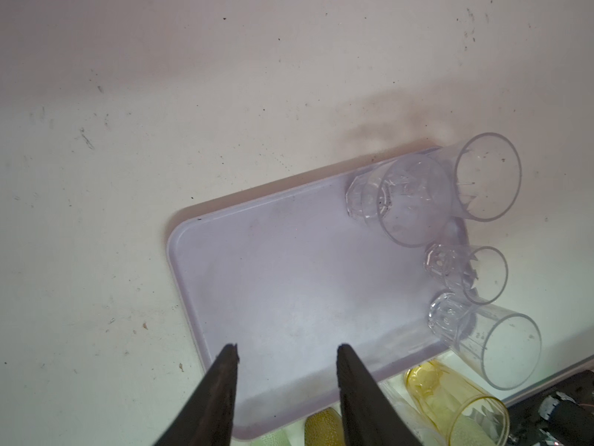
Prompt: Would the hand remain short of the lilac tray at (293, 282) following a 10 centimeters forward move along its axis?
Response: Yes.

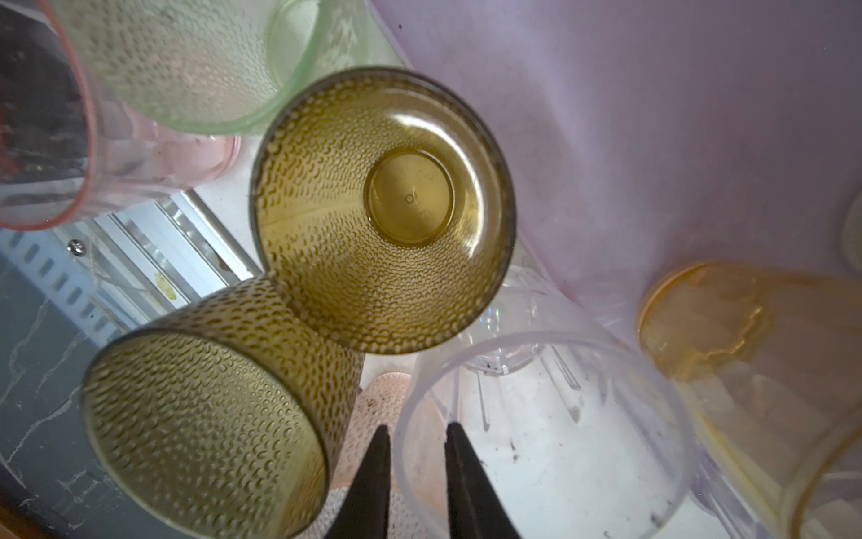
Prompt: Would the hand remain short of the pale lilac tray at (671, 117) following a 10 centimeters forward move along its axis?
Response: No.

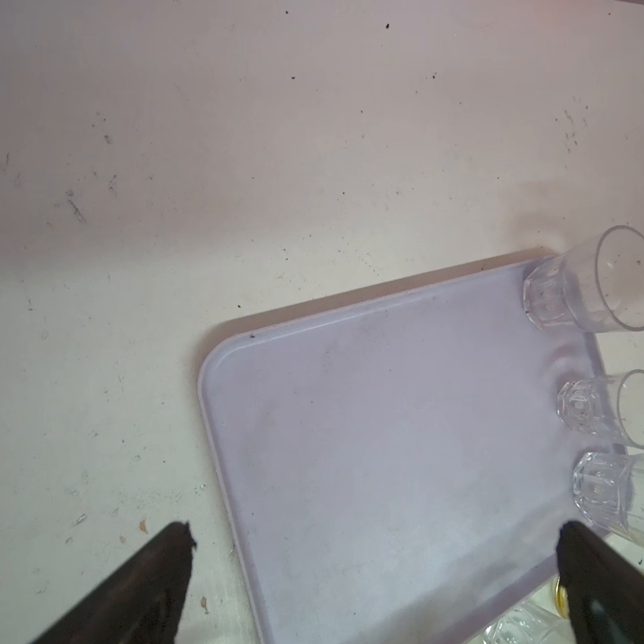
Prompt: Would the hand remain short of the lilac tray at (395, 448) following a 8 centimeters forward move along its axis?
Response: Yes.

